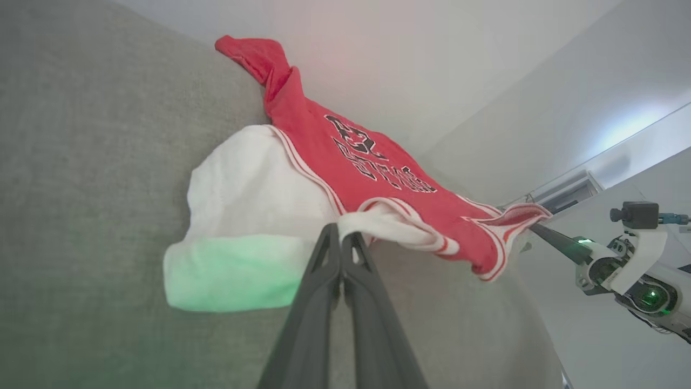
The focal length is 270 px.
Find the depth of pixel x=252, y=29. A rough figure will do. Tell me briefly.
Depth: 0.38 meters.
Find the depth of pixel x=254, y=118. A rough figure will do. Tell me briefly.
Depth: 0.28 meters.
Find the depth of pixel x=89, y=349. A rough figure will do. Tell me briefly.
Depth: 0.11 meters.
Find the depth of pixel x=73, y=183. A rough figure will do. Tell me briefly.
Depth: 0.14 meters.
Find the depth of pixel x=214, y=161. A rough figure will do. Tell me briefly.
Depth: 0.19 meters.
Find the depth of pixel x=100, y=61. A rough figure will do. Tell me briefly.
Depth: 0.20 meters.
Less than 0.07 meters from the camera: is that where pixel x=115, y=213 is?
No
